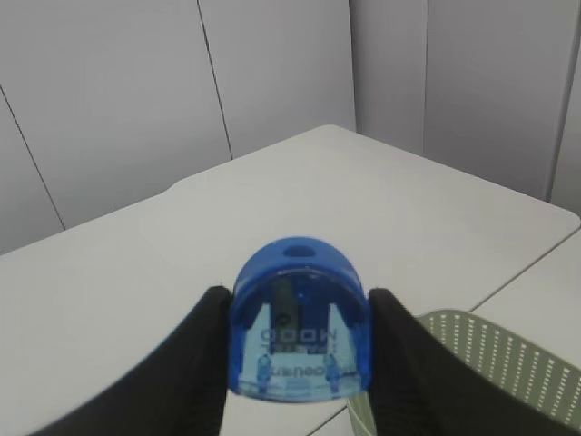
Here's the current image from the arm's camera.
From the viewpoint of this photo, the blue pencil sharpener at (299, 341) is 10.8 cm away.
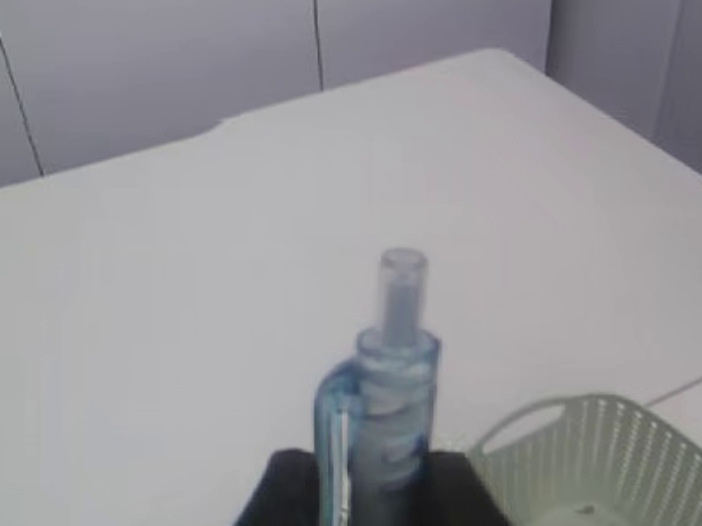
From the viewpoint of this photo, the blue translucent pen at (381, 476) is 11.8 cm away.
